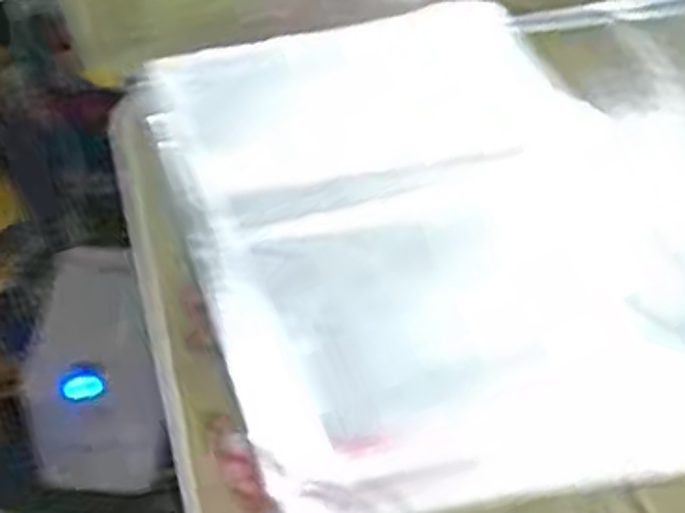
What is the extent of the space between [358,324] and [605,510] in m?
0.164

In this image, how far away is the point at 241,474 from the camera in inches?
22.41

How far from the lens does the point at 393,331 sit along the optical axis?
63.7 cm

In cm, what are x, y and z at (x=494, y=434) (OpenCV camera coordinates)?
(7.7, 9.1, 59.0)

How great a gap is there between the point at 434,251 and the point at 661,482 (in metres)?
0.185

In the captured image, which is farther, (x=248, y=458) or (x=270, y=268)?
(x=270, y=268)

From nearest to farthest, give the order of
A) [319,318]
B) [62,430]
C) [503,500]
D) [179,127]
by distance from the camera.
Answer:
[503,500], [319,318], [179,127], [62,430]

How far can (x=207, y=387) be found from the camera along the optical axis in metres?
0.609

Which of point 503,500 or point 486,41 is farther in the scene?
point 486,41

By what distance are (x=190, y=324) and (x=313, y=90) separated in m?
0.283

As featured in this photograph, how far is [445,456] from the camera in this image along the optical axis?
22.80 inches

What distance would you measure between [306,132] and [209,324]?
266 mm

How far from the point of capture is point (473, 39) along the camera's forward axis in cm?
86.0

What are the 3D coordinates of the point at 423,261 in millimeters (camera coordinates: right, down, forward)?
(46, 3, 674)

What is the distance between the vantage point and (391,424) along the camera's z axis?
0.593 metres

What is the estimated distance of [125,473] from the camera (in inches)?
40.39

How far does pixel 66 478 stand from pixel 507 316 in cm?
55.4

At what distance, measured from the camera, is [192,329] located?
63.3 centimetres

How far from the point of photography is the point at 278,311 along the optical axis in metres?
0.646

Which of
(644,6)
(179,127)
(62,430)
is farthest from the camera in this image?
(62,430)

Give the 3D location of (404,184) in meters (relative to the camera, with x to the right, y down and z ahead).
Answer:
(0.038, -0.044, 0.725)
